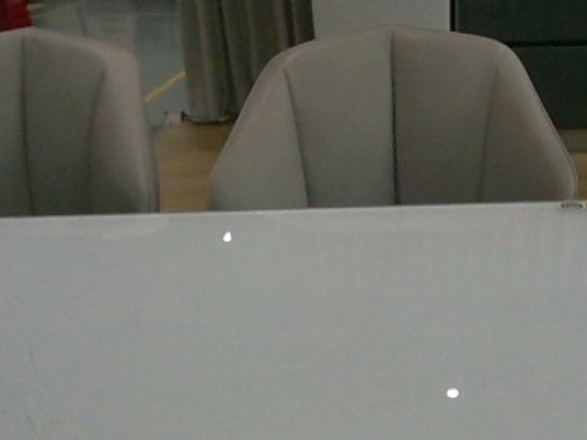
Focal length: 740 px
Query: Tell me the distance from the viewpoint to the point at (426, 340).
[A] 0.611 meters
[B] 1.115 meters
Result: A
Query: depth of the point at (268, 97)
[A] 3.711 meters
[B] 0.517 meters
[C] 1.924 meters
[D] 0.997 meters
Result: D
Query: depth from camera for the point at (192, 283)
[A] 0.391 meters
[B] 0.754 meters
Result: B
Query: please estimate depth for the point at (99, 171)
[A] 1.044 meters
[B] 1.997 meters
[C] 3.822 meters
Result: A
